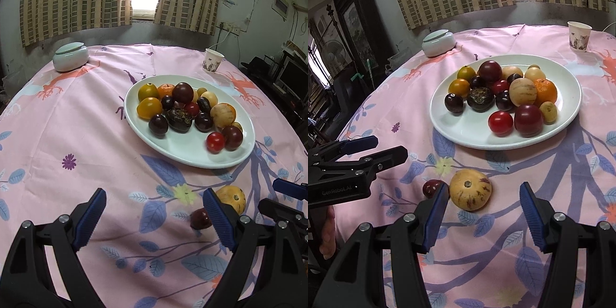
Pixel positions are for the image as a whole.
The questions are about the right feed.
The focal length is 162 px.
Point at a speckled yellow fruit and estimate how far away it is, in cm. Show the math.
Position in the image: (470, 189)
Edge pixels: (450, 181), (489, 198)
Size in the image = sqrt((489 - 450)^2 + (198 - 181)^2) = 43 px
Actual size ≈ 4.5 cm
Depth = focal length * actual size / size in the image = 162 * 4.5 / 43 = 17.0 cm
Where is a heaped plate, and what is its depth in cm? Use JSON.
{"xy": [571, 110], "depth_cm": 19.7}
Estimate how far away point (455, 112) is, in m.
0.265
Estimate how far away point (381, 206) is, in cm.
19.7
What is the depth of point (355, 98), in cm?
147.7
